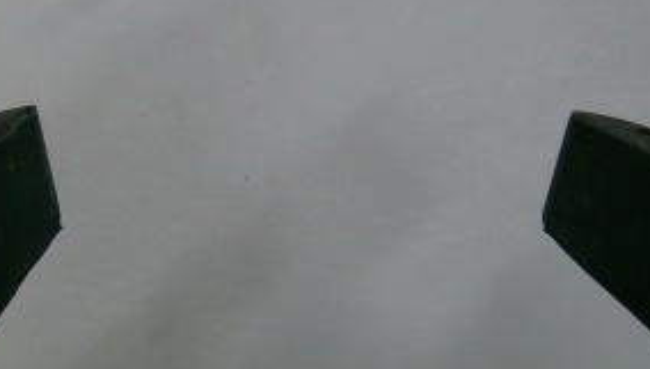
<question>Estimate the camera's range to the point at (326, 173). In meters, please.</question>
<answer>I'd say 0.166 m.</answer>
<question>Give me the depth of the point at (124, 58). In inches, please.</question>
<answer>6.8 in from the camera.</answer>
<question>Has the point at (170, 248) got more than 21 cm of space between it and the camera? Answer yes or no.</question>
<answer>no</answer>
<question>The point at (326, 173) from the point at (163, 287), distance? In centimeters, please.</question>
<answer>Roughly 6.3 cm.</answer>
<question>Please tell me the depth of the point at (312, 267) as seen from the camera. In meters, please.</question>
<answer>It's about 0.155 m away.</answer>
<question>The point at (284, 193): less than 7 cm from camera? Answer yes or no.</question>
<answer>no</answer>
